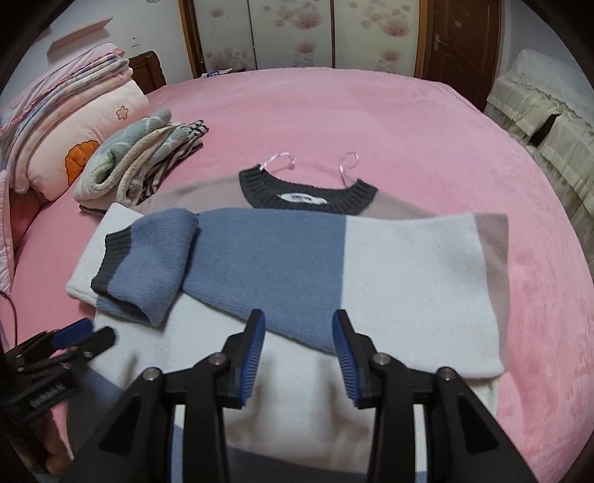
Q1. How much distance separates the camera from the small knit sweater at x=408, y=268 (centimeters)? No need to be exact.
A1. Its depth is about 19 centimeters.

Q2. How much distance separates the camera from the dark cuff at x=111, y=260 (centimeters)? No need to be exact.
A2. Its depth is about 18 centimeters.

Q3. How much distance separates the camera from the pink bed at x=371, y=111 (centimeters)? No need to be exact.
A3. Its depth is about 45 centimeters.

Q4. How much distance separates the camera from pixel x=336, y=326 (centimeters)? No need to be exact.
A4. Its depth is about 11 centimeters.

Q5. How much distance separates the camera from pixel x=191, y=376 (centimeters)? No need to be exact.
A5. Its depth is about 7 centimeters.

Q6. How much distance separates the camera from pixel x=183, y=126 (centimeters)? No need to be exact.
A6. Its depth is about 36 centimeters.

